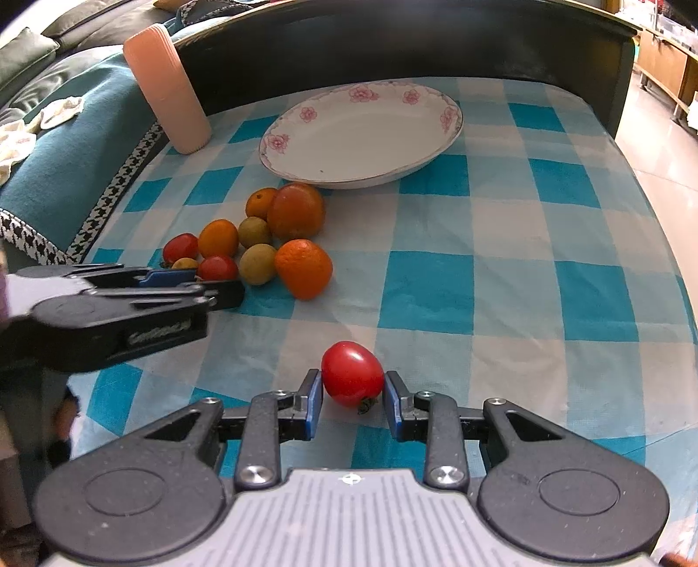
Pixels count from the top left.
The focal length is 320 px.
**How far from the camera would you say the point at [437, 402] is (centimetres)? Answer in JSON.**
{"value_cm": 9.2}

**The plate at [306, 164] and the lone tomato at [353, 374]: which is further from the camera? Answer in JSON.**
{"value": "plate"}

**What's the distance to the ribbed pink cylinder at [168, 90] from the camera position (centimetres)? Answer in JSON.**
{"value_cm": 27.6}

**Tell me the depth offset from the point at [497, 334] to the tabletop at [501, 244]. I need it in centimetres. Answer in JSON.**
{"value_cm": 2.9}

